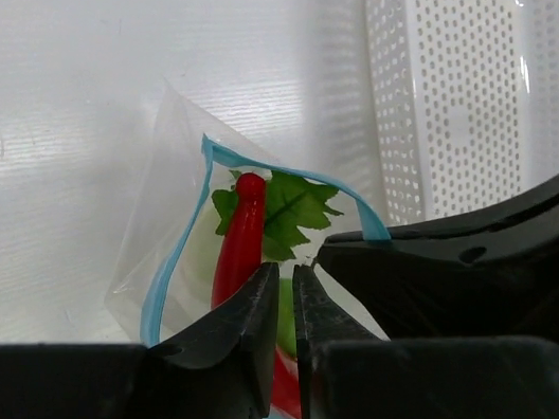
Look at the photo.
I'm trying to tell which is farther from the camera, the spot at (98, 205) or the spot at (497, 71).
=> the spot at (497, 71)
I'm trying to tell which is farther from the camera, the spot at (126, 369) or the spot at (270, 226).
=> the spot at (270, 226)
I'm trying to tell which is farther from the camera, the spot at (52, 213) or the spot at (514, 28).
=> the spot at (514, 28)
how far between the spot at (98, 205) and the spot at (74, 179)
=> about 23 mm
How far from the camera would you say the spot at (74, 179) is?
=> about 283 mm
What is the Euclidean distance between the spot at (52, 213) and the spot at (497, 71)?
=> about 415 mm
need distance the spot at (514, 28) to the spot at (126, 369)
=> about 491 mm
